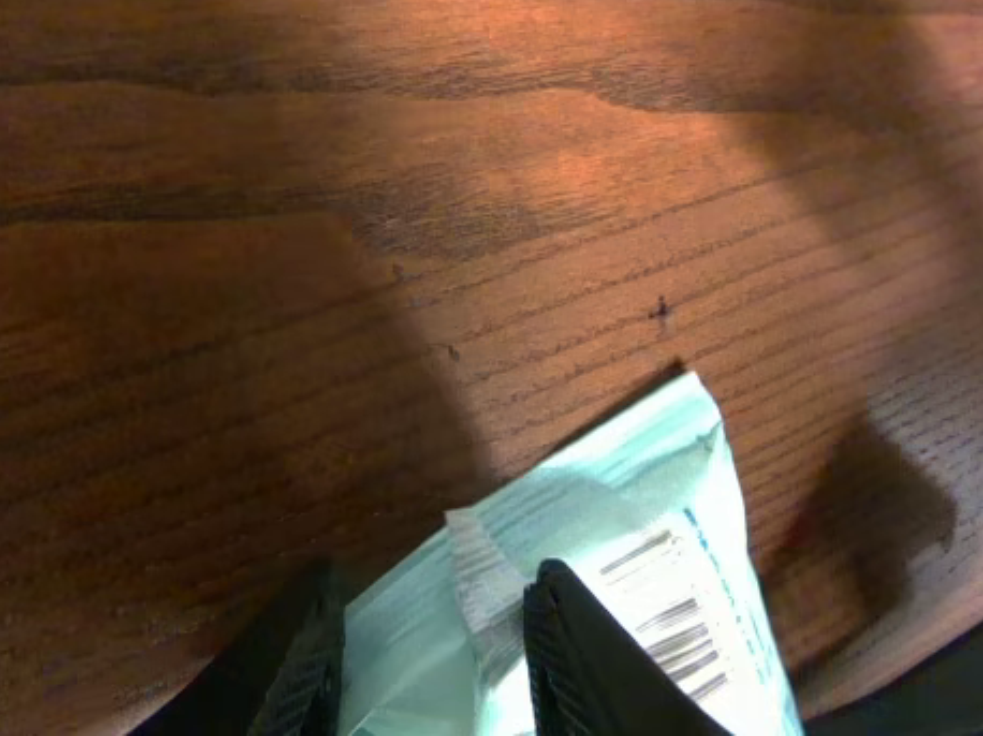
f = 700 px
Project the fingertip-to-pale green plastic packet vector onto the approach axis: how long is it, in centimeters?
approx. 1.4cm
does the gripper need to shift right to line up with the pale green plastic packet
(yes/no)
yes
